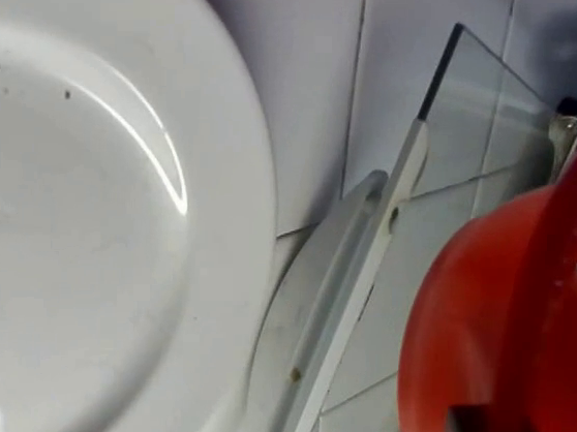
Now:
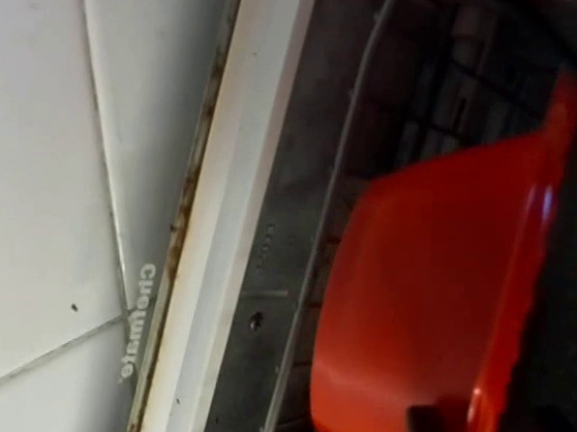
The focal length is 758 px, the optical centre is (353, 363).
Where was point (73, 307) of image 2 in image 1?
hidden
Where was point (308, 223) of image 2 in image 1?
hidden
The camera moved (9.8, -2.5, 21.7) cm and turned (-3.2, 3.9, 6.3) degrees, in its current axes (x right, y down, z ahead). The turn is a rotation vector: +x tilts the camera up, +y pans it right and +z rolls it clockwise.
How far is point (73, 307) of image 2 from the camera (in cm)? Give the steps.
In image 1: hidden, so can't triangulate
Estimated depth ≈ 24.1 cm
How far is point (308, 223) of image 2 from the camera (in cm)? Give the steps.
In image 1: hidden, so can't triangulate
Estimated depth ≈ 28.0 cm
